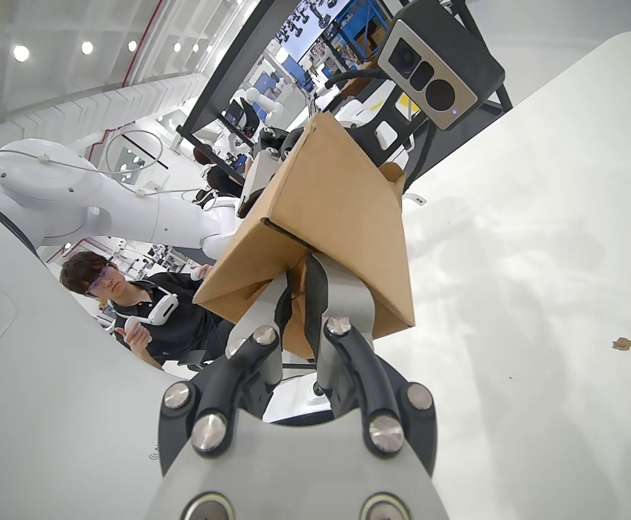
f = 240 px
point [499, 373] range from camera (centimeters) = 22.9
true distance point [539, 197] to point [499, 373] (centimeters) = 22.8
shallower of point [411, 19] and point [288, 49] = point [411, 19]
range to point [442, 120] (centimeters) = 14.4
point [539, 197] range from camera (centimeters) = 28.9
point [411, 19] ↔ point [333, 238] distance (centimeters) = 13.2
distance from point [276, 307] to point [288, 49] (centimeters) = 437.6
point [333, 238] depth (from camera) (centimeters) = 10.3
